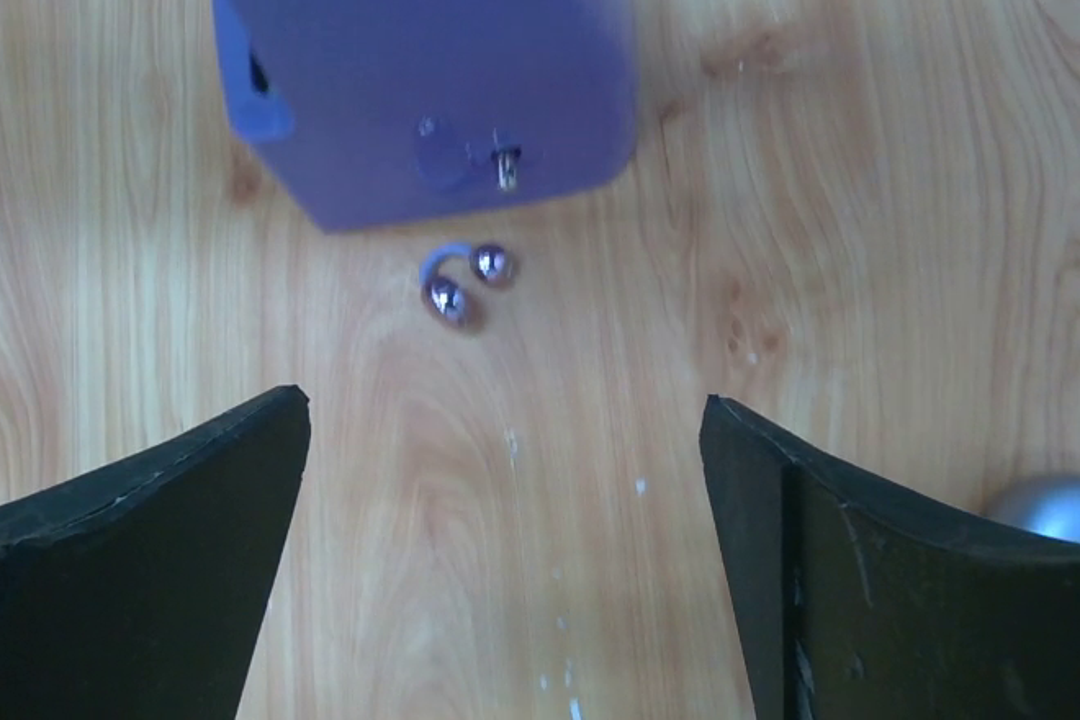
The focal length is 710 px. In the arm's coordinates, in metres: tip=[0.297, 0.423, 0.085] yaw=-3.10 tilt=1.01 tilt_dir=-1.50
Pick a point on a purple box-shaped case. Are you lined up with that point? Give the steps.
Purple box-shaped case: pixel (434, 67)
Spot straight below the gripper: (527, 410)
Gap right in the image ≈ -0.012 m
Gap up in the image ≈ 0.071 m
Image right, in the arm's axes = (cos(yaw), sin(yaw)) = (cos(-3.10), sin(-3.10)) = (-0.999, -0.042)
Image up, in the arm's axes = (-sin(yaw), cos(yaw)) = (0.042, -0.999)
Move = gap right · image right + gap up · image up = -0.012 · (-0.999, -0.042) + 0.071 · (0.042, -0.999) = (0.015, -0.070) m
New position = tip + move = (0.297, 0.423) + (0.015, -0.070) = (0.312, 0.353) m
Length of the move = √(0.015² + (-0.070)²) = 0.072 m
Lined up (within 0.02 m)? 0.072 ≥ 0.02, so no
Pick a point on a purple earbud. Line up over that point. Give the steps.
Purple earbud: pixel (447, 298)
Spot straight below the gripper: (527, 410)
Gap right in the image ≈ -0.022 m
Gap up in the image ≈ 0.033 m
Image right, in the arm's axes = (cos(yaw), sin(yaw)) = (cos(-3.10), sin(-3.10)) = (-0.999, -0.042)
Image up, in the arm's axes = (-sin(yaw), cos(yaw)) = (0.042, -0.999)
Move = gap right · image right + gap up · image up = -0.022 · (-0.999, -0.042) + 0.033 · (0.042, -0.999) = (0.023, -0.032) m
New position = tip + move = (0.297, 0.423) + (0.023, -0.032) = (0.320, 0.391) m
Length of the move = √(0.023² + (-0.032)²) = 0.039 m
Already lined up (within 0.02 m)? 0.039 ≥ 0.02, so no
